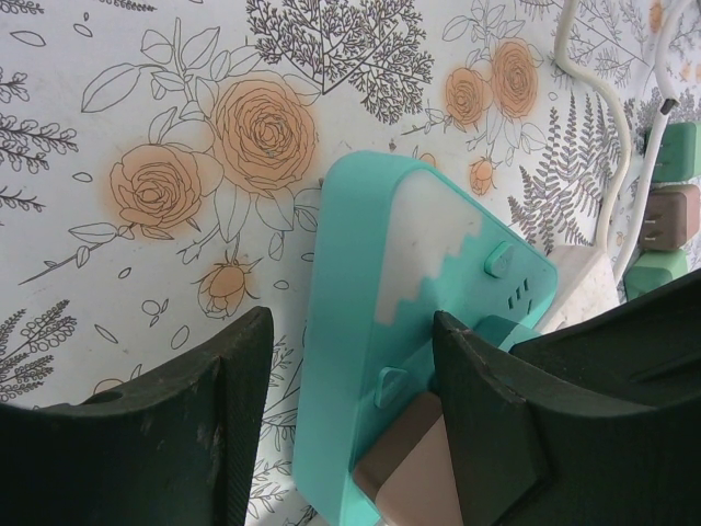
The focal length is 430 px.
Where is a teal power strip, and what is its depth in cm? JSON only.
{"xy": [410, 249], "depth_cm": 13.0}
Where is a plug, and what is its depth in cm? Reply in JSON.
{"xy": [587, 293], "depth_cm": 22.9}
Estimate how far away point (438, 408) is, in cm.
14.1
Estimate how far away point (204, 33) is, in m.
0.136
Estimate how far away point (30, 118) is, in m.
0.114
